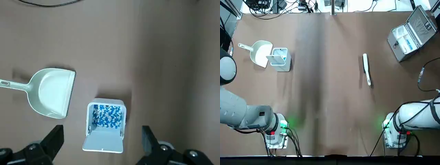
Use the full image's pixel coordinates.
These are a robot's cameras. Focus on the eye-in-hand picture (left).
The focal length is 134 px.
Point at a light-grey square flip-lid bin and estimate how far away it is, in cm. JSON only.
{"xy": [107, 120], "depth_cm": 62.6}
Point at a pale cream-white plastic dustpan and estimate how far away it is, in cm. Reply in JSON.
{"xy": [52, 93], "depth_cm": 62.9}
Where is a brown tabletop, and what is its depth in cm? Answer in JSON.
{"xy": [99, 44], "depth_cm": 60.4}
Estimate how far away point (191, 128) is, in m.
0.628
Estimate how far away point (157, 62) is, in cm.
60.4
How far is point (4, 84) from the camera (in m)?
0.535
